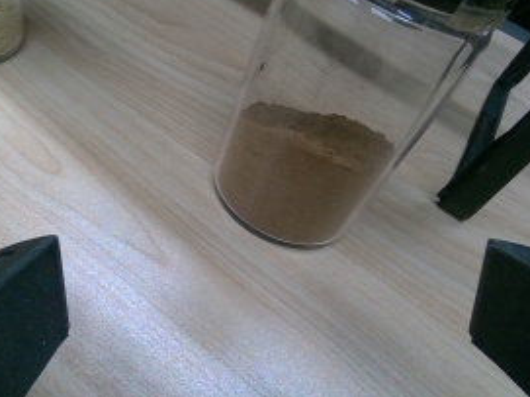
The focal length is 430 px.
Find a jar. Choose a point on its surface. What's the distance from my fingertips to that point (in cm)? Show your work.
Where the fingertips would meet: pixel (263, 245), depth: about 11.2 cm
Jar: pixel (366, 49), depth: about 10.3 cm
Ahead = object depth - fingertip depth = 10.3 - 11.2 = -0.9 cm
Right of the fingertips: about 2.4 cm
Down from the fingertips: about -4.8 cm
Total distance = sqrt(ahead^2 + right^2 + down^2) = sqrt((-0.9)^2 + 2.4^2 + (-4.8)^2) = 5.4 cm
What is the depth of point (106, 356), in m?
0.11
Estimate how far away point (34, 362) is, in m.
0.07
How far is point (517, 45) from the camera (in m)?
0.41
